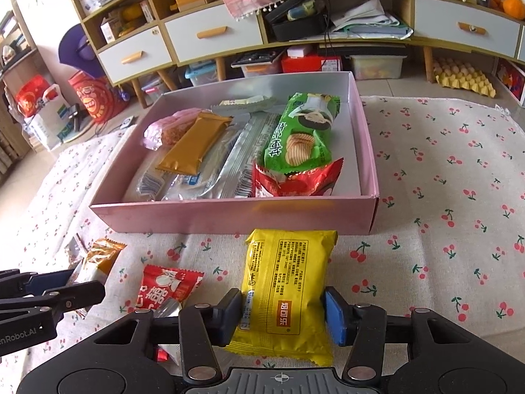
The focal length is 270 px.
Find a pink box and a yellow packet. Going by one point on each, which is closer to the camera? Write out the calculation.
Pink box: pixel (227, 217), depth: about 20.1 cm
Yellow packet: pixel (287, 268), depth: about 13.9 cm
Compare the depths: 13.9 < 20.1
Closer to the camera: yellow packet
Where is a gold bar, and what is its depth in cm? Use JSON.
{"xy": [194, 144], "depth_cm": 24.4}
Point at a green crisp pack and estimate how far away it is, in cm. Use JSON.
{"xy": [300, 137], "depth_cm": 21.9}
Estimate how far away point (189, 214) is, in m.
0.203
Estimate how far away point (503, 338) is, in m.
0.135
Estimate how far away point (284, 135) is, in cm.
21.9
